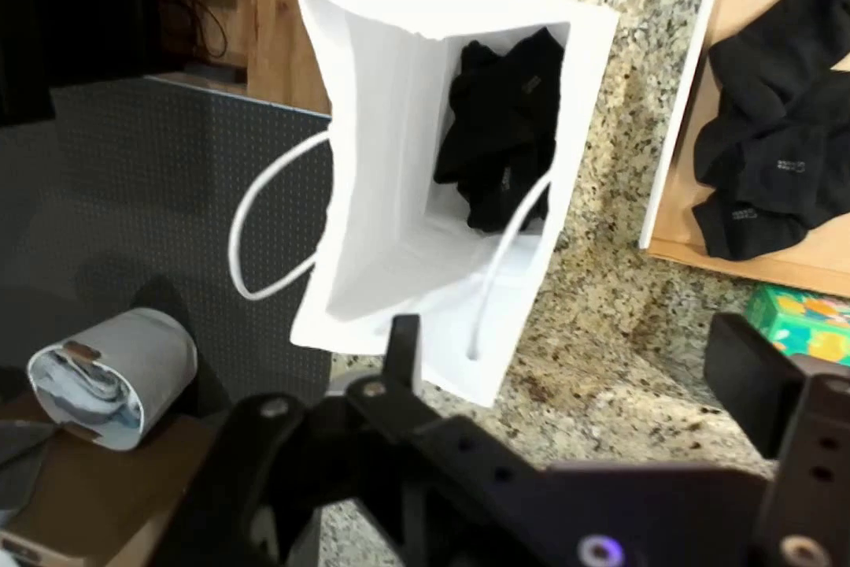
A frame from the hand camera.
How broad is the smaller-looking sock near (746,233) (centimetres)?
=> 5.5
How far from the camera would you say the bag is (centimetres)?
=> 53.2
What is the depth value of the smaller-looking sock near (746,233) (centimetres)?
=> 58.7
